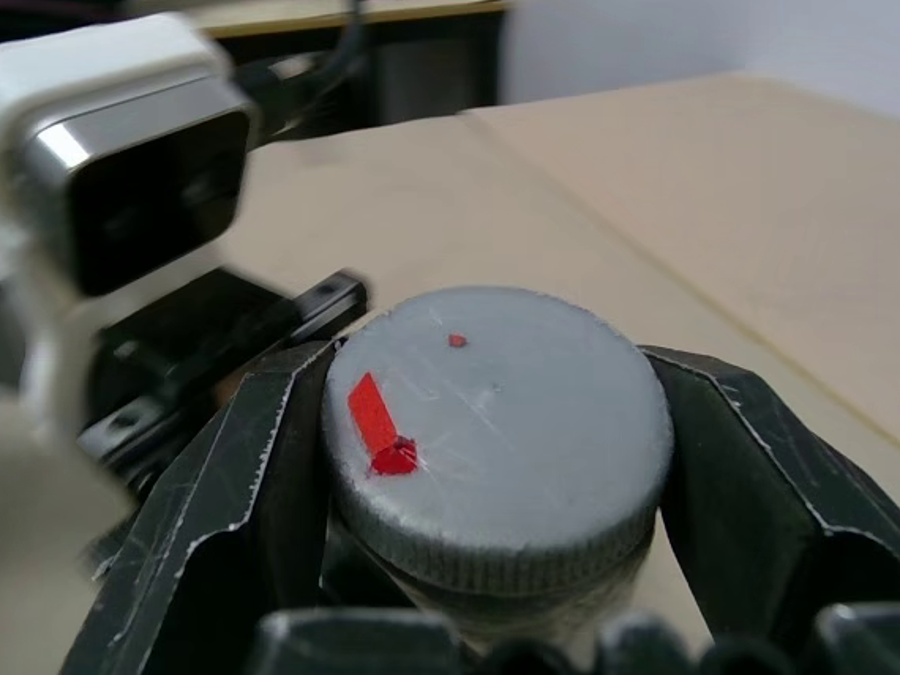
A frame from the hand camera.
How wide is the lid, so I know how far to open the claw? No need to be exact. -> 4 centimeters
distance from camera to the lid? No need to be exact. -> 8 centimeters
